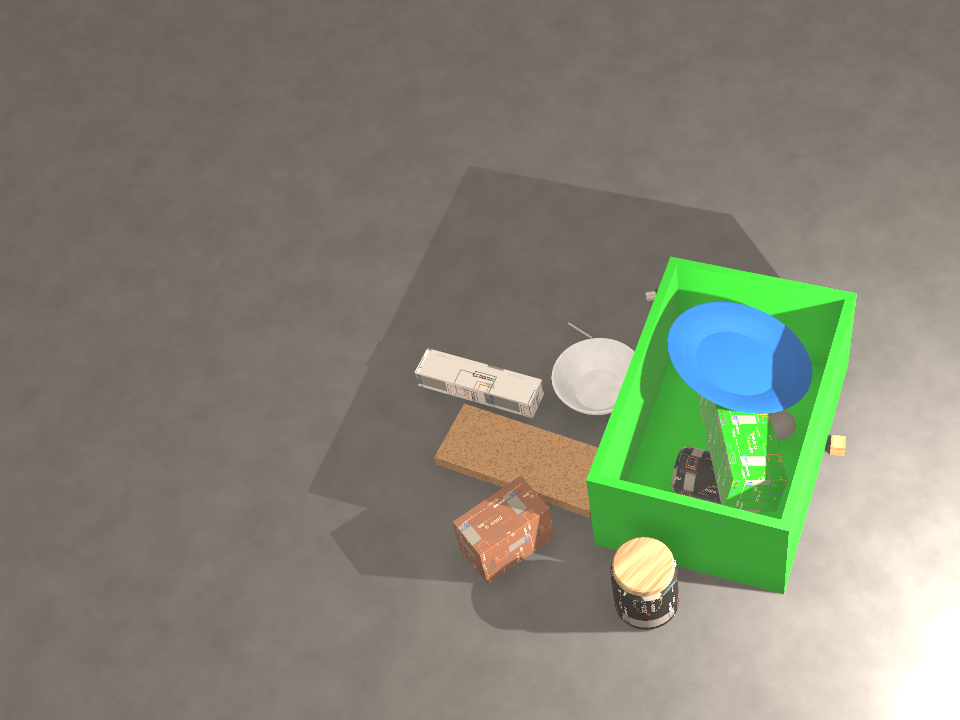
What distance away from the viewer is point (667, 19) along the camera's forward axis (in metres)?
2.58

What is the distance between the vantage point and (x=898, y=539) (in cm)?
193.7

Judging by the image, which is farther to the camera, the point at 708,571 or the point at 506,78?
the point at 506,78

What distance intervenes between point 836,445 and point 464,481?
1.708 feet

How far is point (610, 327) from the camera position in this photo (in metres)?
2.20

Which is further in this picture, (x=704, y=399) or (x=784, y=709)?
(x=704, y=399)

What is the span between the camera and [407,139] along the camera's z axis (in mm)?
2494

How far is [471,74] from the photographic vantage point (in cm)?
256.7

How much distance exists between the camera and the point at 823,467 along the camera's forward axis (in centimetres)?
201.6

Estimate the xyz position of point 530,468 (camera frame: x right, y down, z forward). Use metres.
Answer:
(0.071, 0.153, 2.052)

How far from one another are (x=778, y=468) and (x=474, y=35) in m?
1.12

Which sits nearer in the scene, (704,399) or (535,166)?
(704,399)

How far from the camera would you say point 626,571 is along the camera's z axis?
184.2cm

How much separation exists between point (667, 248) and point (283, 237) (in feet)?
2.06

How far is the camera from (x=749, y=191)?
2.33 meters

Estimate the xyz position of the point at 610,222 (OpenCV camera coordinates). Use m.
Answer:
(0.208, -0.219, 2.326)

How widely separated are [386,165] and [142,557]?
79.1 cm
